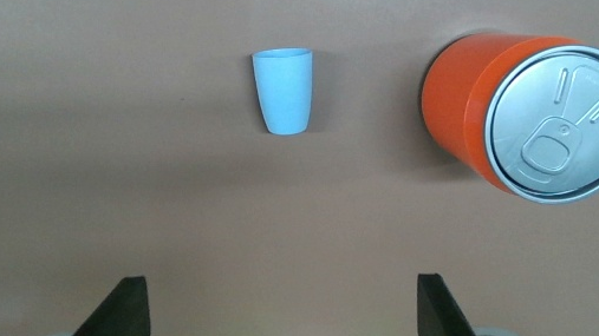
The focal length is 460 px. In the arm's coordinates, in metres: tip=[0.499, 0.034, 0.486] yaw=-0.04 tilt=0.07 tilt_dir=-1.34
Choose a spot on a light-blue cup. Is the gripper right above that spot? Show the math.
Light-blue cup: pixel (282, 72)
Going straight down, the gripper lands at: (295, 102)
Gap right in the picture ≈ -0.016 m
Gap up in the picture ≈ 0.039 m
Picture right, in the arm's axes = (cos(yaw), sin(yaw)) = (cos(-0.04), sin(-0.04)) = (0.999, -0.040)
Picture up, in the arm's axes = (-sin(yaw), cos(yaw)) = (0.040, 0.999)
Move = gap right * picture right + gap up * picture up = -0.016 * (0.999, -0.040) + 0.039 * (0.040, 0.999) = (-0.014, 0.040) m
Goal = tip + move = (0.499, 0.034) + (-0.014, 0.040) = (0.485, 0.074) m
Length of the move = sqrt((-0.014)^2 + 0.040^2) = 0.042 m
Lined up (within 0.02 m)? 0.042 >= 0.02, so no
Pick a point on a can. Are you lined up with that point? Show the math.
Can: pixel (540, 111)
Going straight down, the gripper lands at: (295, 102)
Gap right in the picture ≈ 0.245 m
Gap up in the picture ≈ 0.009 m
Picture right, in the arm's axes = (cos(yaw), sin(yaw)) = (cos(-0.04), sin(-0.04)) = (0.999, -0.040)
Picture up, in the arm's axes = (-sin(yaw), cos(yaw)) = (0.040, 0.999)
Move = gap right * picture right + gap up * picture up = 0.245 * (0.999, -0.040) + 0.009 * (0.040, 0.999) = (0.245, -0.001) m
Goal = tip + move = (0.499, 0.034) + (0.245, -0.001) = (0.744, 0.033) m
Length of the move = sqrt(0.245^2 + (-0.001)^2) = 0.245 m
Lined up (within 0.02 m)? 0.245 >= 0.02, so no
